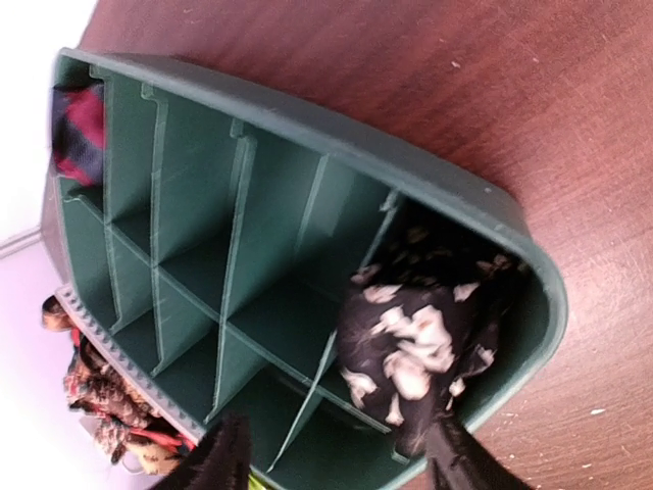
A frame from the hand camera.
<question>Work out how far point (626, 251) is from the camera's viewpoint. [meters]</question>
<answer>0.128 meters</answer>
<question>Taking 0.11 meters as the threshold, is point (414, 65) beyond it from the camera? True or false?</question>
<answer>true</answer>
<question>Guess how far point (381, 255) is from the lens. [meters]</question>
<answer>0.122 meters</answer>
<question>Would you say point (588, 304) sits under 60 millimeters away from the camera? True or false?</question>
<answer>false</answer>
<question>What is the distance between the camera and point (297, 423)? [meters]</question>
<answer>0.193 meters</answer>
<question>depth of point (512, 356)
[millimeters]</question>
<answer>99 millimeters</answer>
